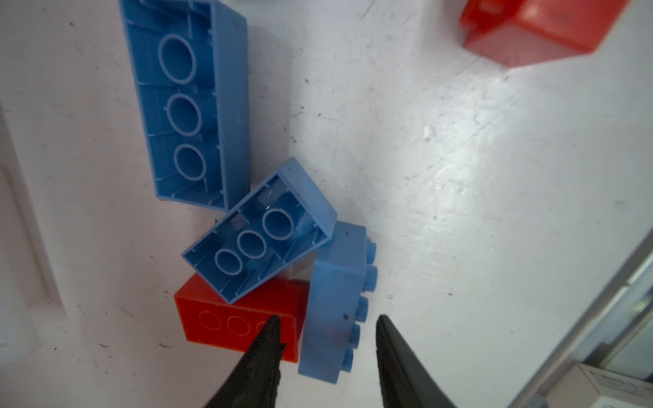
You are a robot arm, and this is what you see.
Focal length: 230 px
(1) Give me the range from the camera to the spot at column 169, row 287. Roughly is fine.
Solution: Around 148 mm.
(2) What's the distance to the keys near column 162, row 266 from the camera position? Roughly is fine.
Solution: Not in the image.
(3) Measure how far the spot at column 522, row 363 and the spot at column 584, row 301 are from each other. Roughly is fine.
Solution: Around 46 mm.
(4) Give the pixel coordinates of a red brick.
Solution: column 226, row 318
